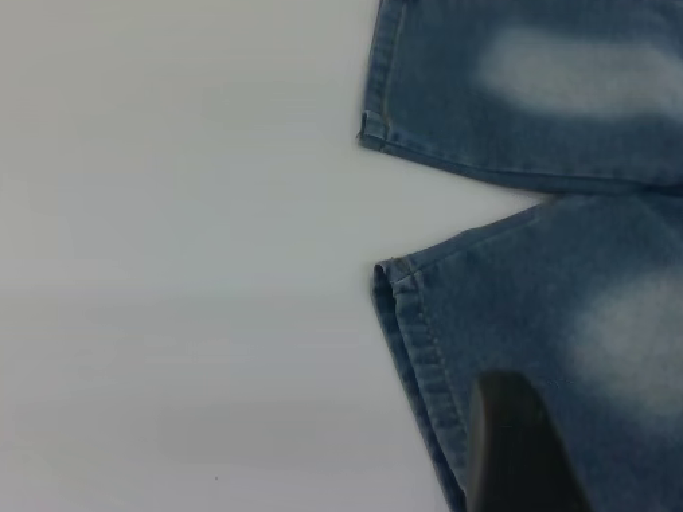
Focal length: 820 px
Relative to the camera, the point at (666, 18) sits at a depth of sixty-five centimetres.
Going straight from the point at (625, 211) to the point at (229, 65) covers thirty centimetres.
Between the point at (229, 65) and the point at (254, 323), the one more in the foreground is the point at (254, 323).
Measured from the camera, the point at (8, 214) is fifty-one centimetres away.
